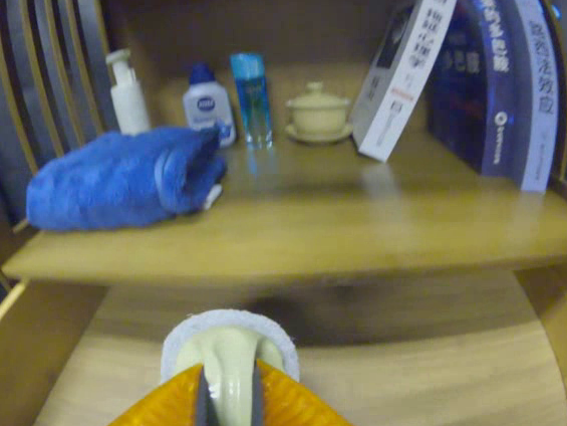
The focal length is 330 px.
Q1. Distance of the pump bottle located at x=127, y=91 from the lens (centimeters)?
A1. 36.2 centimeters from the camera.

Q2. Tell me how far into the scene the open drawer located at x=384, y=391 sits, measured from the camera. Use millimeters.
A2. Depth: 214 millimeters.

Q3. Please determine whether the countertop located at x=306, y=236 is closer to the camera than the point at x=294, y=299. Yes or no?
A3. Yes.

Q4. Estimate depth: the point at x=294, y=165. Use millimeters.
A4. Approximately 352 millimeters.

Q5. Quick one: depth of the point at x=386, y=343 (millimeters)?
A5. The camera is 258 millimeters from the point at x=386, y=343.

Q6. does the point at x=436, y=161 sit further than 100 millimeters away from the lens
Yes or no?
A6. Yes.

